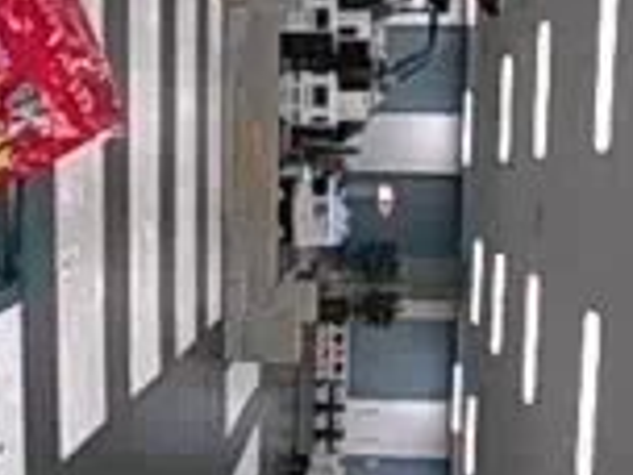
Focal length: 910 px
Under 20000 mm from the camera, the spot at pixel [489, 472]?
yep

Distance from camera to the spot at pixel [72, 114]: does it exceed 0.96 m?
nope

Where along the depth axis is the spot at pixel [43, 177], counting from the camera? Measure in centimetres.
Looks like 299.0 cm.

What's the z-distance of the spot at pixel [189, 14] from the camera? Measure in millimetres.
Approximately 5254 mm.

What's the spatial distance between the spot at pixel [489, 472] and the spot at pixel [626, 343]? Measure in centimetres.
approx 558.5 cm

